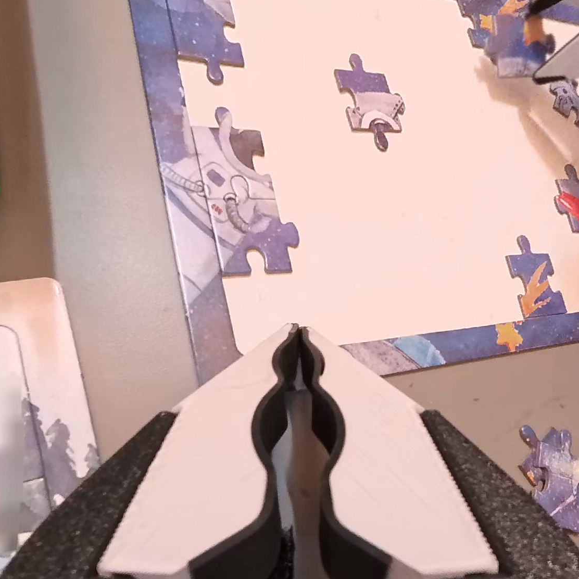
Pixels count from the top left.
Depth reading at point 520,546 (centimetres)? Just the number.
5.9
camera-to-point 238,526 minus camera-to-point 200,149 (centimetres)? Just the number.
-11.3
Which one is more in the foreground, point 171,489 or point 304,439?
point 171,489
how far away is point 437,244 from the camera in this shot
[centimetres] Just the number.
19.4
